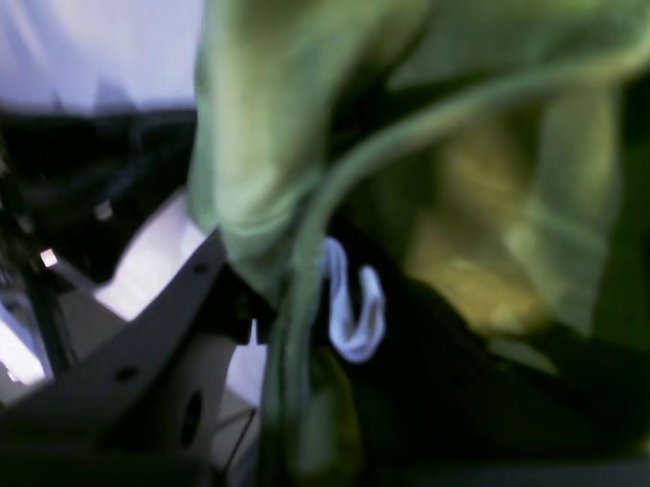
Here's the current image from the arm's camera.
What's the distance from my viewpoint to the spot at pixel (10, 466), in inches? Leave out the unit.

1.3

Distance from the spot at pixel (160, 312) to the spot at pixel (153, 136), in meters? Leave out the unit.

0.106

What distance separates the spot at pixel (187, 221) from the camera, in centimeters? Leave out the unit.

19.8

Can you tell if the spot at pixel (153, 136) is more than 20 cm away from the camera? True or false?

false

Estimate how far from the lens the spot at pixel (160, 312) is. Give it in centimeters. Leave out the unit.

6.9

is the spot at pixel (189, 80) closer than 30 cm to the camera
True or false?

true

